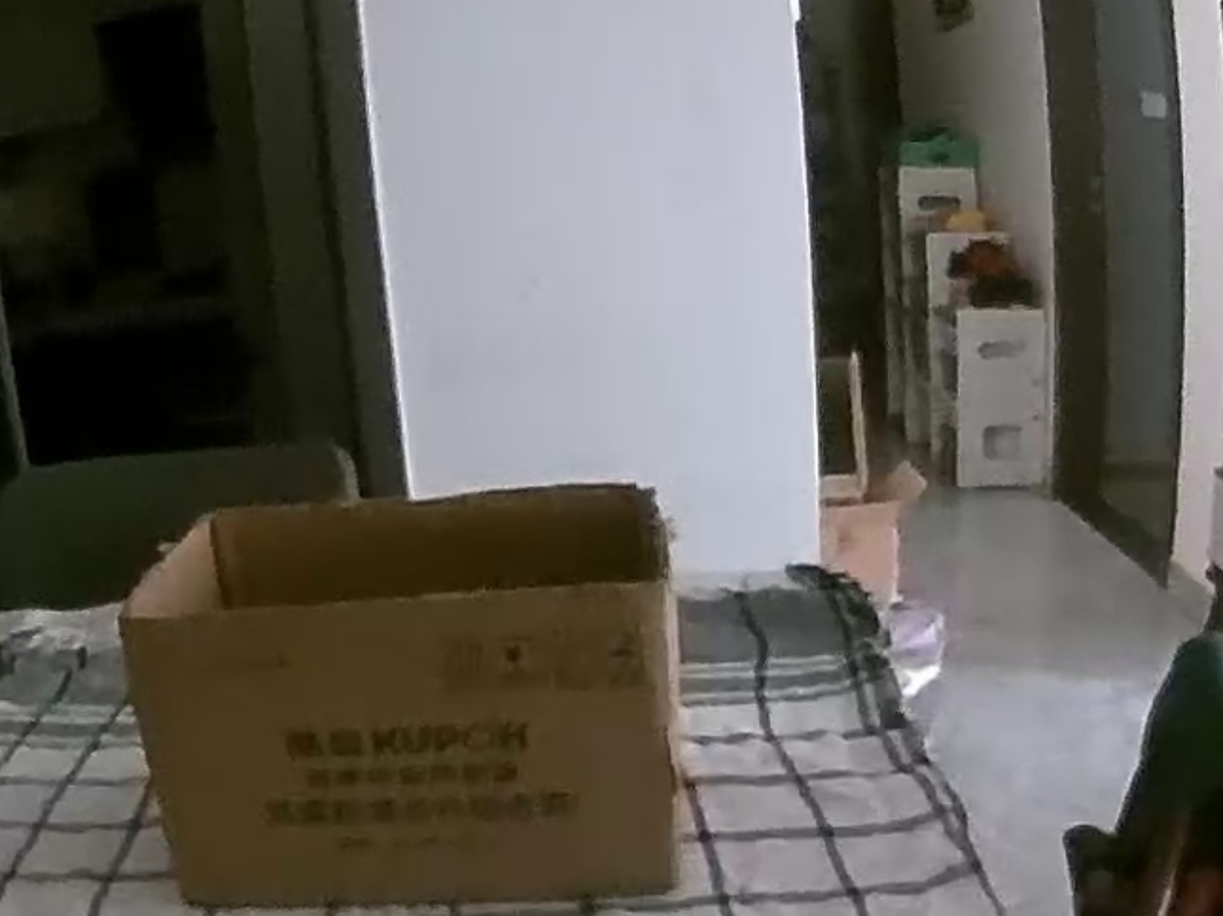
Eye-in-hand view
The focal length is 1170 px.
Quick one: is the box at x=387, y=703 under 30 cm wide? yes
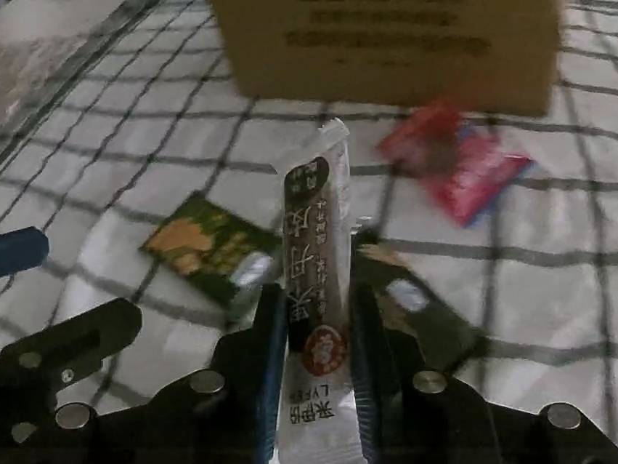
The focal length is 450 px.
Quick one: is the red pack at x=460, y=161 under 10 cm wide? yes
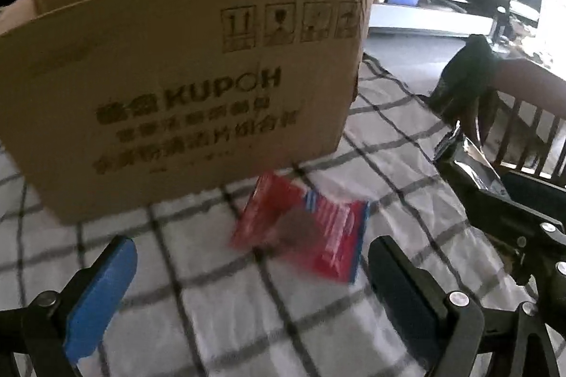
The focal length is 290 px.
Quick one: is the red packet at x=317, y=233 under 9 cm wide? yes
